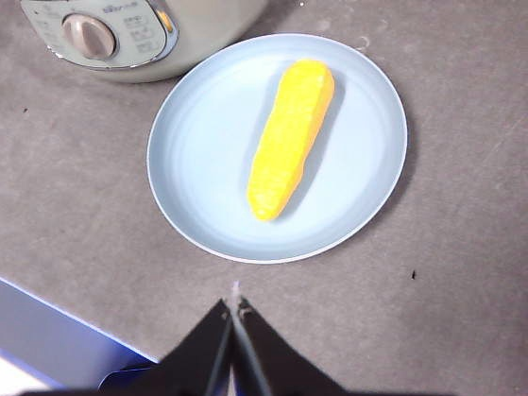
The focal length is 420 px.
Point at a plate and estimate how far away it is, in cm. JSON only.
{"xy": [210, 122], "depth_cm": 37.1}
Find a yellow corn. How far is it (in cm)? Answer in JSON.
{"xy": [306, 87], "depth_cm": 31.9}
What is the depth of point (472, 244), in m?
0.29
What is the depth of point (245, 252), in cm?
31.2
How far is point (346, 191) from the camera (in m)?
0.32
